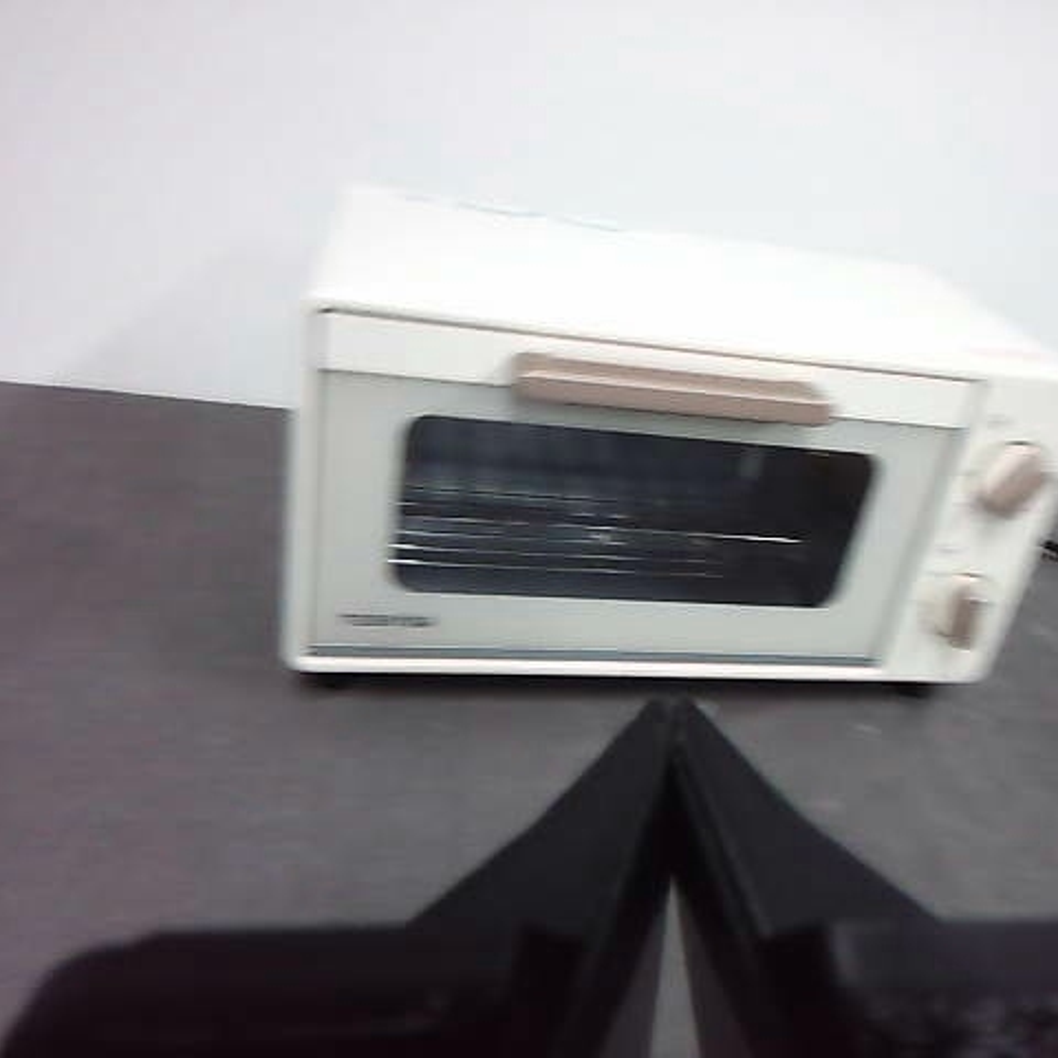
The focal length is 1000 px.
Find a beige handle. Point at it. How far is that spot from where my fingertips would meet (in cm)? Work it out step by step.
Where the fingertips would meet: at (669, 732), depth ≈ 13.3 cm
Beige handle: at (547, 375), depth ≈ 38.6 cm
Forward = object depth - fingertip depth = 38.6 - 13.3 = 25.3 cm
Right of the fingertips ≈ -4.7 cm
Down from the fingertips ≈ -8.7 cm
Straight-line distance = √(forward² + right² + down²) = √(25.3² + (-4.7)² + (-8.7)²) = 27.2 cm
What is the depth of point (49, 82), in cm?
64.5
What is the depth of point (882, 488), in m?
0.481
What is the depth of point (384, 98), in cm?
68.4
